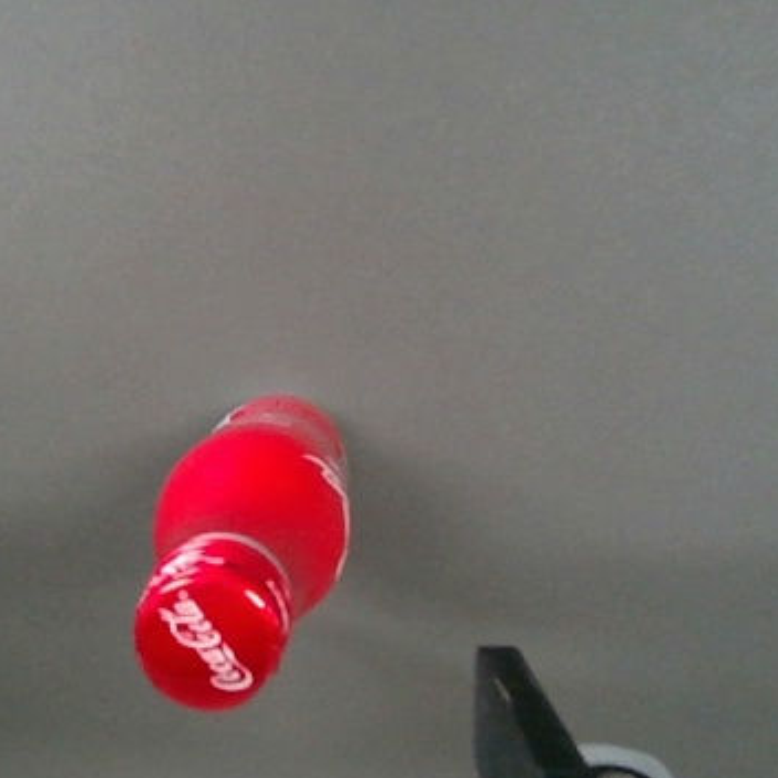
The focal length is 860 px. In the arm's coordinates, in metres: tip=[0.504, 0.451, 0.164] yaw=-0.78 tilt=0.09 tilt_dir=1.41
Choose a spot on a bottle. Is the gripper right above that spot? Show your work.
Bottle: at (250, 511)
Spot straight below the gripper: (215, 662)
Gap right in the picture ≈ 0.004 m
Gap up in the picture ≈ 0.020 m
Picture right, in the arm's axes = (cos(yaw), sin(yaw)) = (cos(-0.78), sin(-0.78)) = (0.711, -0.703)
Picture up, in the arm's axes = (-sin(yaw), cos(yaw)) = (0.703, 0.711)
Move = gap right × picture right + gap up × picture up = 0.004 × (0.711, -0.703) + 0.020 × (0.703, 0.711) = (0.017, 0.011) m
New position = tip + move = (0.504, 0.451) + (0.017, 0.011) = (0.521, 0.462) m
Distance to move = √(0.017² + 0.011²) = 0.02025 m
Lined up (within 0.02 m)? 0.02025 ≥ 0.02, so no
